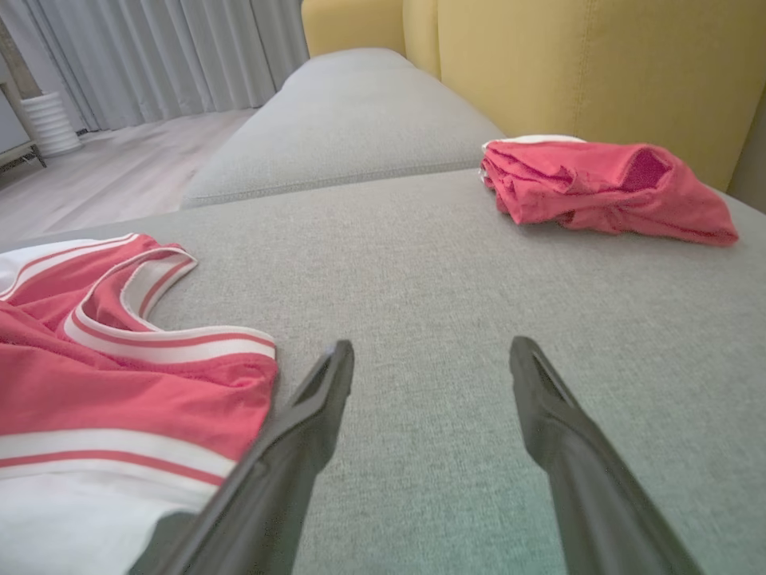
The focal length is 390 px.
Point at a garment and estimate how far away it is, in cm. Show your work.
Location: (611, 188)
Edge pixels: (606, 232), (616, 144)
Span in pixels = √((616 − 606)² + (232 − 144)²) = 89 px
Physical span ≈ 6.4 cm
Depth = focal length × physical span / span in pixels = 390 × 6.4 / 89 = 28.0 cm
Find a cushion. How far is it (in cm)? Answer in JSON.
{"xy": [363, 120], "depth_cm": 68.5}
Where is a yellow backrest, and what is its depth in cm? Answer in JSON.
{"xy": [604, 70], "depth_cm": 50.4}
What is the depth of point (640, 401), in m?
0.18
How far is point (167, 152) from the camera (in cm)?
224.5
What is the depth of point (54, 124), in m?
2.46
